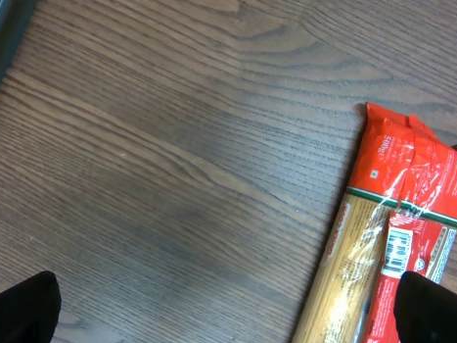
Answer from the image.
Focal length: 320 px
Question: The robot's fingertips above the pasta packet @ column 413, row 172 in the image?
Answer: No.

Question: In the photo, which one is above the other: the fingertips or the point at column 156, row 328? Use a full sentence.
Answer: In the photo, the fingertips are above the point at column 156, row 328.

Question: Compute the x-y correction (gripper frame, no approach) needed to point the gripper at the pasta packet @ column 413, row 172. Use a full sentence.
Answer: The sideways and vertical offset from the gripper's axis to the pasta packet @ column 413, row 172 is 13 centimeters to the right and 2 centimeters down.

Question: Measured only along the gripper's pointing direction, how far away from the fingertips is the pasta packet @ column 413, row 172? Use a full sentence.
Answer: Counting only the direction the gripper points, the pasta packet @ column 413, row 172 is ahead of the jaw tips by 12 centimeters.

